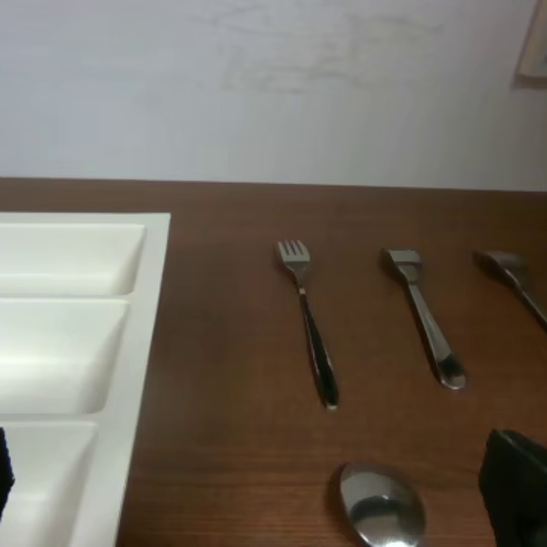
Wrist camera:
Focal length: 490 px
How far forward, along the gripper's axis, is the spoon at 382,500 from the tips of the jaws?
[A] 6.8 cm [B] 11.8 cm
[B] 11.8 cm
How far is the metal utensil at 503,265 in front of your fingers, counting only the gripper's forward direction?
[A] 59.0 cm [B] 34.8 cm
[B] 34.8 cm
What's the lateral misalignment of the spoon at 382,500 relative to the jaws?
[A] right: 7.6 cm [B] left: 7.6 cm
[A] right: 7.6 cm
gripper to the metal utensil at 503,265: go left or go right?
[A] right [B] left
[A] right
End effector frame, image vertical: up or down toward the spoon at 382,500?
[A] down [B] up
[A] down
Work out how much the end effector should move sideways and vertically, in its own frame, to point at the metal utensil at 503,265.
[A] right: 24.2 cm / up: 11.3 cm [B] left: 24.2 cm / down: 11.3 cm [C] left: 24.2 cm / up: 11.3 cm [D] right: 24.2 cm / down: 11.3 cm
[D] right: 24.2 cm / down: 11.3 cm
